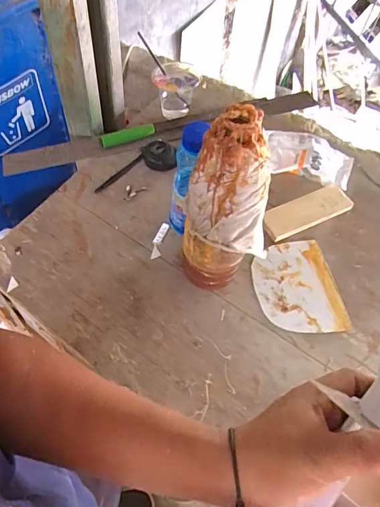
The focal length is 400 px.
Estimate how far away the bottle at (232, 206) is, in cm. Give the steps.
Endpoints: (237, 104), (218, 288)
Real size ≈ 22.6 cm
Size in pixels = √((237 − 218)² + (288 − 104)²) = 185 px
Distance = focal length × real size / size in pixels = 400 × 22.6 / 185 = 48.9 cm
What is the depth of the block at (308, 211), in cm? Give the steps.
Endpoints: (264, 231), (345, 194)
Real size ≈ 15.0 cm
Size in pixels = √((345 − 264)² + (231 − 194)²) = 89 px
Distance = focal length × real size / size in pixels = 400 × 15.0 / 89 = 67.4 cm
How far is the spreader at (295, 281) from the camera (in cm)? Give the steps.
Endpoints: (253, 259), (351, 330)
Real size ≈ 18.4 cm
Size in pixels = √((351 − 253)² + (330 − 259)²) = 121 px
Distance = focal length × real size / size in pixels = 400 × 18.4 / 121 = 60.8 cm
